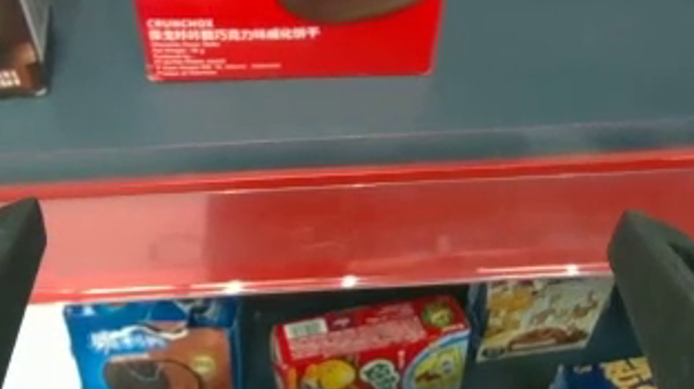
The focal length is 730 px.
[request] How far away does the spot at pixel (294, 96) sit from the point where this was shot?
A. 0.143 meters B. 0.227 meters
[reply] B
[request] Judging by depth only, is the spot at pixel (90, 187) nearer to the viewer than the spot at pixel (612, 327)?
A. Yes B. No
[reply] A
[request] How far from the camera would you say the spot at pixel (566, 247) is?
A. 0.229 meters B. 0.155 meters
[reply] A
[request] What is the Euclidean distance between the spot at pixel (612, 327) and the spot at pixel (276, 103)?
A. 0.450 meters B. 0.864 meters C. 0.234 meters
[reply] A
